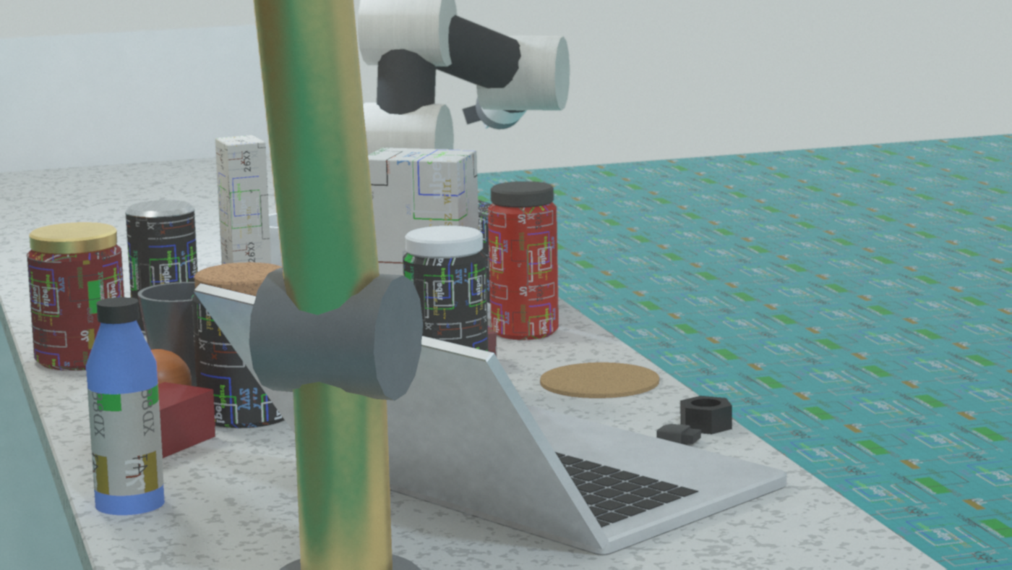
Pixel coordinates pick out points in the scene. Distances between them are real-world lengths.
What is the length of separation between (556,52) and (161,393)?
777 millimetres

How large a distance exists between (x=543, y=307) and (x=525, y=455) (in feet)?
2.035

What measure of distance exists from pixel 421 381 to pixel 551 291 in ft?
2.014

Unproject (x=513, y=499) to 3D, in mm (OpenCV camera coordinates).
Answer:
(5, 148, 1555)

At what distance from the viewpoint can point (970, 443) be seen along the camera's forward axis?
395.4cm

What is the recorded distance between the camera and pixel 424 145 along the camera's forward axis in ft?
7.692

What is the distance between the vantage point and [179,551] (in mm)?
1560

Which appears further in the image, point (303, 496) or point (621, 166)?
point (621, 166)

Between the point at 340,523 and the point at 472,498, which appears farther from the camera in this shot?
the point at 472,498

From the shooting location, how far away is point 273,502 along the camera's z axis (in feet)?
5.446

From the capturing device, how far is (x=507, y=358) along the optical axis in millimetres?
2047

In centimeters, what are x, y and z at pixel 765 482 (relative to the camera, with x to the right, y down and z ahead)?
(19.1, 14.5, 164.7)

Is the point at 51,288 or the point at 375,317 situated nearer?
the point at 375,317

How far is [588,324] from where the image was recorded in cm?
216.4

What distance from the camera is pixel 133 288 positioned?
7.067ft

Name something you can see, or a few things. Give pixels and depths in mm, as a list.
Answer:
- laptop (510,462): 1512 mm

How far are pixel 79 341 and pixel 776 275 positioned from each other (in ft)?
11.133

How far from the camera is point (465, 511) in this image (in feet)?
5.318
